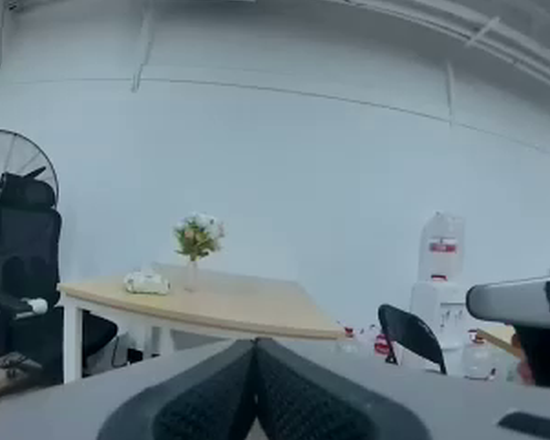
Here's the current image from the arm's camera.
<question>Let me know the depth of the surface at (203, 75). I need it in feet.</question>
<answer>6.4</answer>
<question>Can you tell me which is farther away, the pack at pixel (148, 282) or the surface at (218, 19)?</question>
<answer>surface at (218, 19)</answer>
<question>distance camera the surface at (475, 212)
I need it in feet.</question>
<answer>6.7</answer>
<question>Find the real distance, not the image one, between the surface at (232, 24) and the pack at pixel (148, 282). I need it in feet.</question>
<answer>7.1</answer>
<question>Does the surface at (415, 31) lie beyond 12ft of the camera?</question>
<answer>no</answer>
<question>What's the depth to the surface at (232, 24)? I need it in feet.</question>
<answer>6.6</answer>
